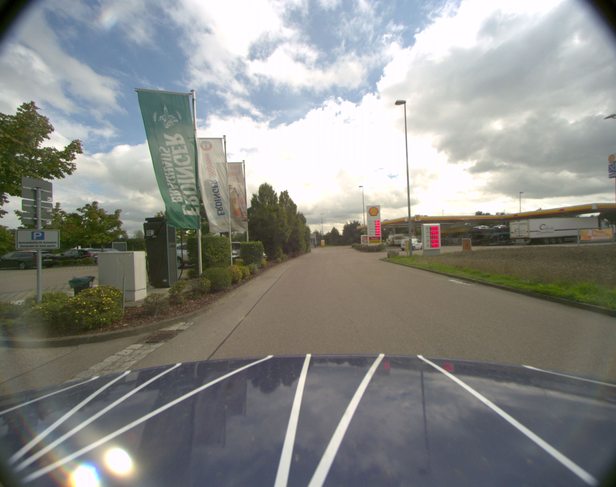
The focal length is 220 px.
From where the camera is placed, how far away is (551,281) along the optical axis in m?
6.40

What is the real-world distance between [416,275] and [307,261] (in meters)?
10.9

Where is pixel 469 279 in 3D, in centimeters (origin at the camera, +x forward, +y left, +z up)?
(817, -607, -126)

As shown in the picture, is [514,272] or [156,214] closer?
[514,272]

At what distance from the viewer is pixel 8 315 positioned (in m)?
4.37

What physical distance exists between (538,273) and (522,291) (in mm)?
1956

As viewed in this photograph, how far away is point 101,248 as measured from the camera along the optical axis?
19.1 metres

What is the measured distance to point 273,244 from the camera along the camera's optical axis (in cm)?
1633

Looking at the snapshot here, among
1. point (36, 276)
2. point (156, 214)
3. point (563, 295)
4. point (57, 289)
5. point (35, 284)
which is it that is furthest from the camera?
point (156, 214)

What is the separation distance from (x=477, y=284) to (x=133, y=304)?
34.3ft

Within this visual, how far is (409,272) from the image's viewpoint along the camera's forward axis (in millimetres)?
11020

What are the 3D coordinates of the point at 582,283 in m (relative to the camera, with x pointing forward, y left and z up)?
(5.73, -7.24, -1.00)

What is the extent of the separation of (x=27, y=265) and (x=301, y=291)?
23.6m

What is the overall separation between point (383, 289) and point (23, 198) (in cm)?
1115

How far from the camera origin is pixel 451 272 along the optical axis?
31.9 ft

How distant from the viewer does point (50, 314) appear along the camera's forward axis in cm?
386

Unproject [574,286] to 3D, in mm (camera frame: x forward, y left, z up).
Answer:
(5550, -6803, -1035)

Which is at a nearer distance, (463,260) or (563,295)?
(563,295)

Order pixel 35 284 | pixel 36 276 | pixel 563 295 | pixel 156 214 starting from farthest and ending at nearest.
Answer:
pixel 156 214, pixel 36 276, pixel 35 284, pixel 563 295

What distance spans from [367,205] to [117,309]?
33.1 m

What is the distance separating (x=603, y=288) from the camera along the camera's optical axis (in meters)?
5.19

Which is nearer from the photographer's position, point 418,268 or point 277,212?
point 418,268

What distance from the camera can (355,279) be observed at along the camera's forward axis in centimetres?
957
